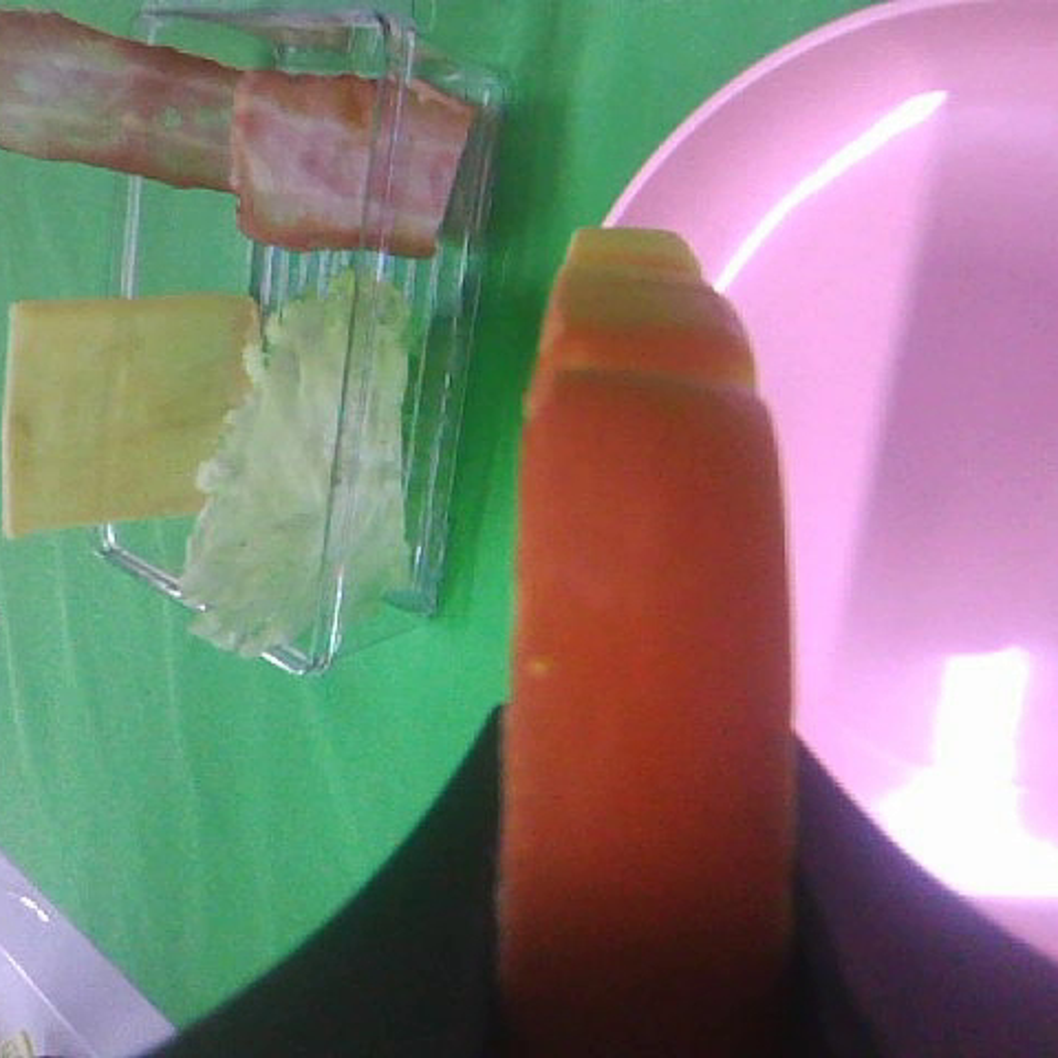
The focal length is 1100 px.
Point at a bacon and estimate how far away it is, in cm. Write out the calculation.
Location: (338, 170)
Opposite edges: (344, 248), (354, 75)
Apparent span = sqrt((354 - 344)^2 + (248 - 75)^2) = 173 px
Physical span: about 4.1 cm
Distance = focal length * physical span / apparent span = 1100 * 4.1 / 173 = 26.1 cm
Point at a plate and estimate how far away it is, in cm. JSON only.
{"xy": [1006, 230], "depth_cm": 23.2}
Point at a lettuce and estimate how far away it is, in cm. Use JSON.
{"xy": [265, 549], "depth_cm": 27.8}
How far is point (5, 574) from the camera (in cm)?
54.1
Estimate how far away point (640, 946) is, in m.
0.072
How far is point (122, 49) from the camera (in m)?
0.334
